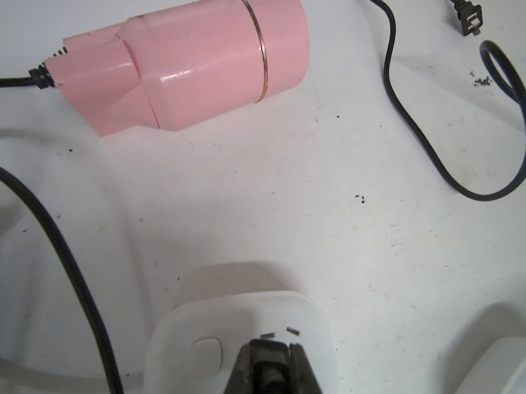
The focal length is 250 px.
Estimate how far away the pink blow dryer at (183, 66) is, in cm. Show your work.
Real size ≈ 15.1 cm
Edge pixels: (64, 96), (308, 35)
Apparent size = √((308 − 64)² + (96 − 35)²) = 252 px
Depth = focal length × real size ÷ apparent size = 250 × 15.1 ÷ 252 = 15.0 cm
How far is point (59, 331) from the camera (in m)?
0.141
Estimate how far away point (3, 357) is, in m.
0.133
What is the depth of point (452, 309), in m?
0.183
